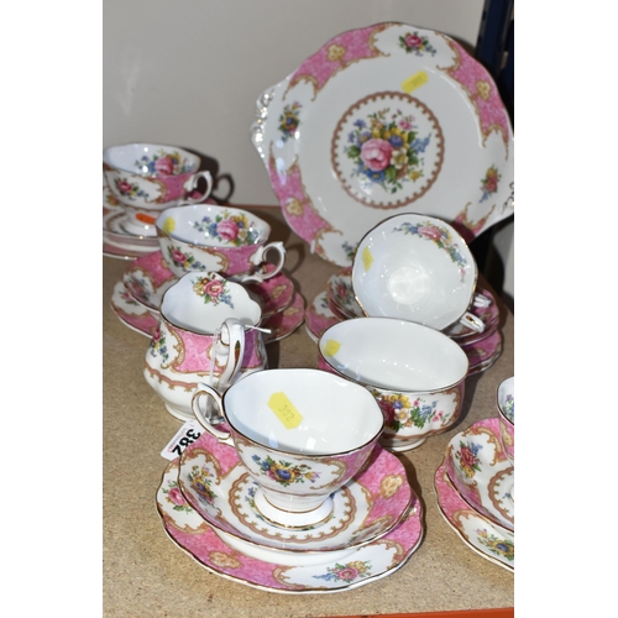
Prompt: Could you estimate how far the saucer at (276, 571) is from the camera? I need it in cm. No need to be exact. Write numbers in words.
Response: Seventy centimetres.

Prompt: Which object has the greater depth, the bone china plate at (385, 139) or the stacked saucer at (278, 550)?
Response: The bone china plate.

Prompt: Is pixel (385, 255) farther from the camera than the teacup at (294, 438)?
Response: Yes.

